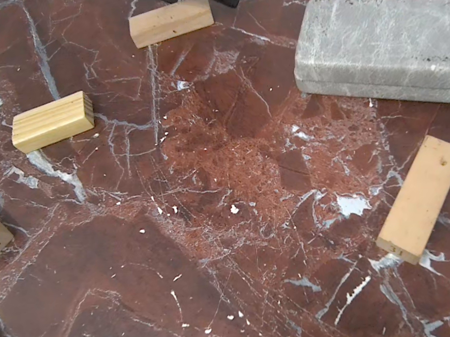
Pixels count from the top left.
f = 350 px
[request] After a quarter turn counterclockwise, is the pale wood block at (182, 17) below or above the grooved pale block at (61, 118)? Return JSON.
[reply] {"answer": "above"}
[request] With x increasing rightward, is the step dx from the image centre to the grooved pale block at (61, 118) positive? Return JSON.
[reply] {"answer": "no"}
